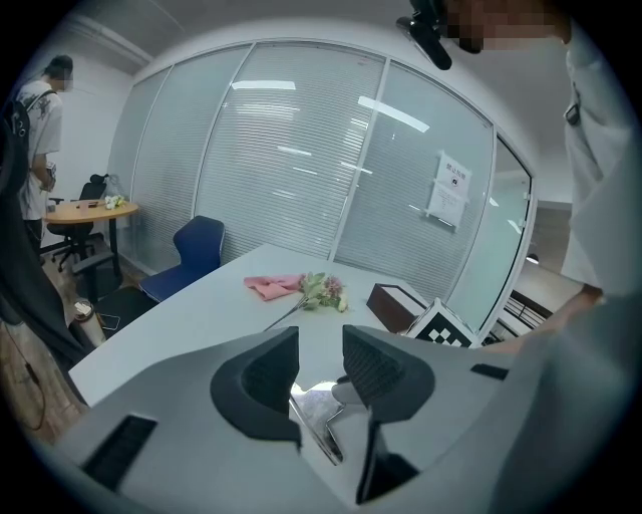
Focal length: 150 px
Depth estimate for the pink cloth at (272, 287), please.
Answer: The pink cloth at (272, 287) is at a depth of 47.5 centimetres.
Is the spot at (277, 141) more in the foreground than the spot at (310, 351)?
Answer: nope
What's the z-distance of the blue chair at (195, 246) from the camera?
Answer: Looking through the camera, the blue chair at (195, 246) is about 85.4 centimetres away.
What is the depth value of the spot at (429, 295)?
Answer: The spot at (429, 295) has a depth from the camera of 106.8 centimetres.
